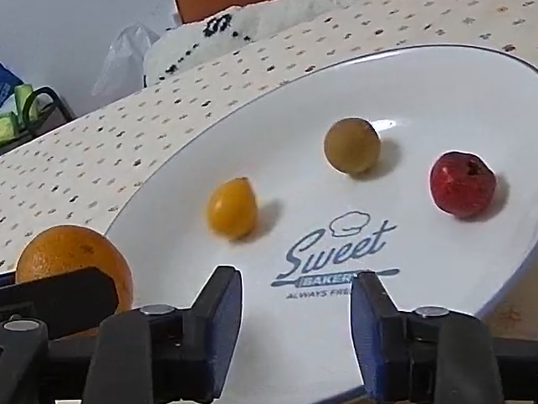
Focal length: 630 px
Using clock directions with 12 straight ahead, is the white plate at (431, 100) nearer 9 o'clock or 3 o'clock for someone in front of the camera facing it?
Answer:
9 o'clock.
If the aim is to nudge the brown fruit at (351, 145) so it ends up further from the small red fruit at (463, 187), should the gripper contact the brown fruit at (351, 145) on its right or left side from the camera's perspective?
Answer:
Right.
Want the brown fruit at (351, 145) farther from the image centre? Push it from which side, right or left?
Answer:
Left.
